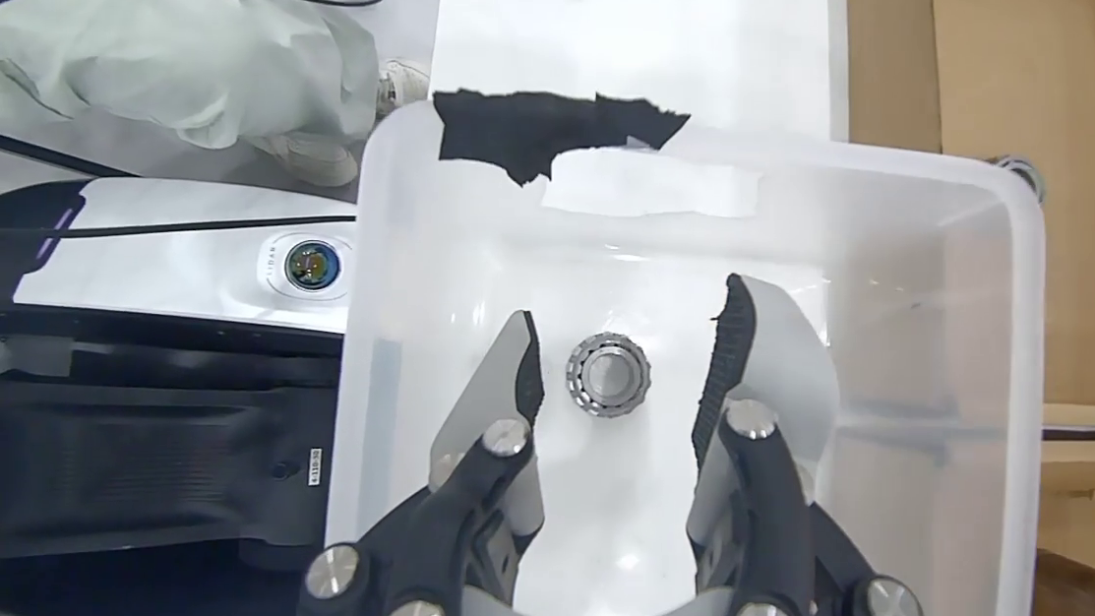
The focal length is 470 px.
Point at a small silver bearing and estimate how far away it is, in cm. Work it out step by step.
Position in the image: (607, 375)
Edges: (608, 333), (608, 417)
Span in the image = 417 - 333 = 84 px
Physical span ≈ 3.6 cm
Distance = focal length · physical span / span in the image = 470 · 3.6 / 84 = 20.1 cm
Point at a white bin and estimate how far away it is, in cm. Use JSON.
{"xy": [1022, 403], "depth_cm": 13.0}
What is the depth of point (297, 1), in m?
0.429
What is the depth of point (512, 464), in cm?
8.3
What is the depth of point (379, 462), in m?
0.131
